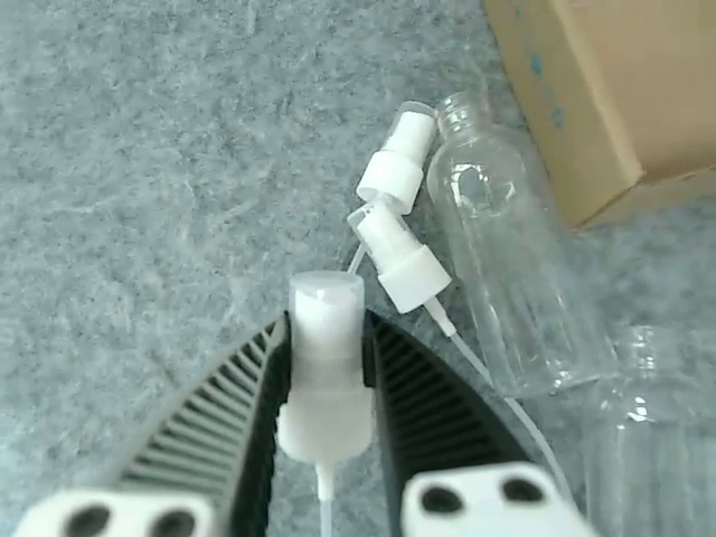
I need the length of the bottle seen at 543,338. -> 0.133 meters
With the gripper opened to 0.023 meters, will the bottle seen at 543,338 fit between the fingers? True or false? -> False
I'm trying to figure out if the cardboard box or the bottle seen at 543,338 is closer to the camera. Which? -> The cardboard box
